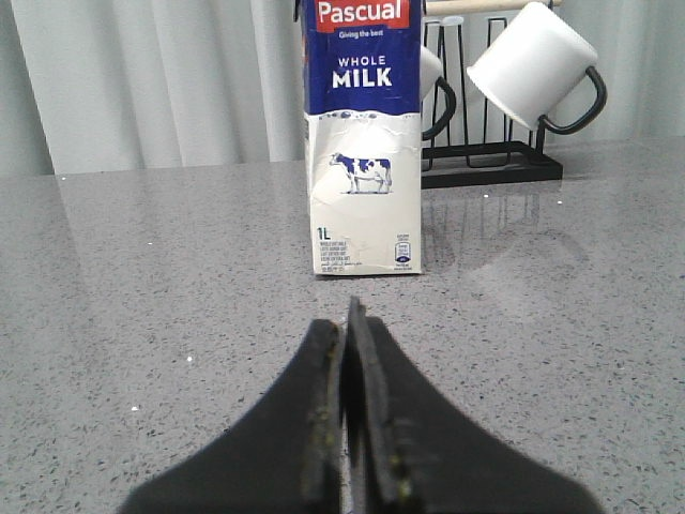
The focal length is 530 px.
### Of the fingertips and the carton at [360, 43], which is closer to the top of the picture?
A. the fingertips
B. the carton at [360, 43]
B. the carton at [360, 43]

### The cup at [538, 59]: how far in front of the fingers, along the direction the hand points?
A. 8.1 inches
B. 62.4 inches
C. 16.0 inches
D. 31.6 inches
C. 16.0 inches

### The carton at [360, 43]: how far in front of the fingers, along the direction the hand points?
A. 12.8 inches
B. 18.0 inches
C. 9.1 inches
C. 9.1 inches

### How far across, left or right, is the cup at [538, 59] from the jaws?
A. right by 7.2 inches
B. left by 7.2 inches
A. right by 7.2 inches

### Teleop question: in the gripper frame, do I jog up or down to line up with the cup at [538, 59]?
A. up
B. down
A. up

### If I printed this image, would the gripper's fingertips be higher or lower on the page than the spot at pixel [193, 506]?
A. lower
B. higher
B. higher

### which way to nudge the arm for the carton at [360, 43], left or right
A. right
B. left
A. right

